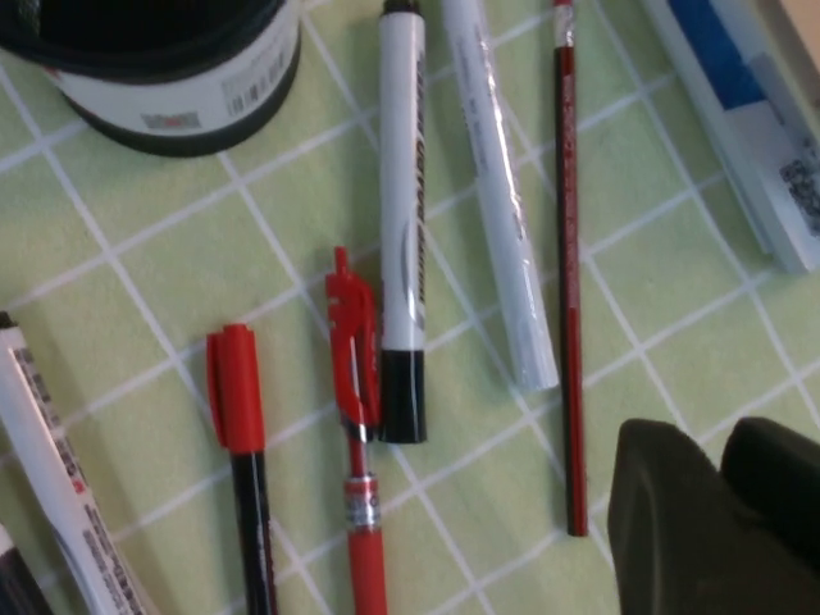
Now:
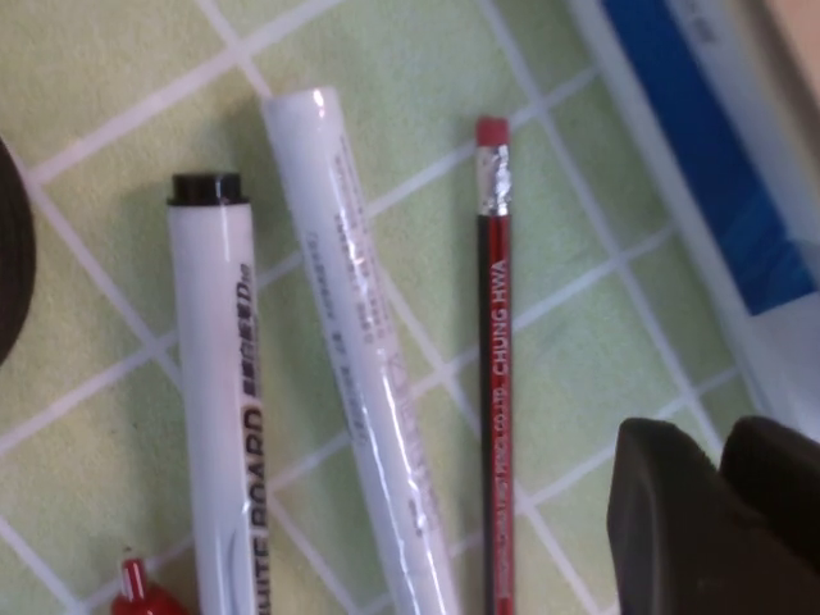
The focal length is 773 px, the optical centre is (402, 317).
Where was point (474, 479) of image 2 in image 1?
[551, 229]
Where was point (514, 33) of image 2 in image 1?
out of view
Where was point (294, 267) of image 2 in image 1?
[444, 75]
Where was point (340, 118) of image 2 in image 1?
out of view
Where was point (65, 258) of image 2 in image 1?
[315, 57]
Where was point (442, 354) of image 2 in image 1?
[532, 141]
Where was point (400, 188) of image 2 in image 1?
[508, 35]
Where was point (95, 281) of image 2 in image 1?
[330, 72]
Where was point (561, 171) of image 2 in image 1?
[605, 33]
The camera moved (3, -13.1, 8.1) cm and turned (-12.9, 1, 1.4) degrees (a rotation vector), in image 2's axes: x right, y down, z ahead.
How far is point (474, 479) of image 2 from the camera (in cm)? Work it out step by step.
Match in image 1: (551, 229)
Lens distortion: small
Corrected for the turn = (551, 229) rotated by (12.9, -1, -1.4) degrees = (540, 42)
Disparity in y = 42 - 479 = -437 px
Pixels from centre = 42 - 317 = -275 px
Depth = (focal length * move down - pixels from centre * move ahead) / disparity = (773 * (-13.1) - (-275) * 8.1) / (-437) = (-10126.3 - (-2227.5)) / (-437) = -7898.8 / (-437) = 18.1 cm
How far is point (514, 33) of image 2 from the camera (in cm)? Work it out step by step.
Match in image 1: out of view, so can't triangulate
Depth by eye ≈ 16.0 cm
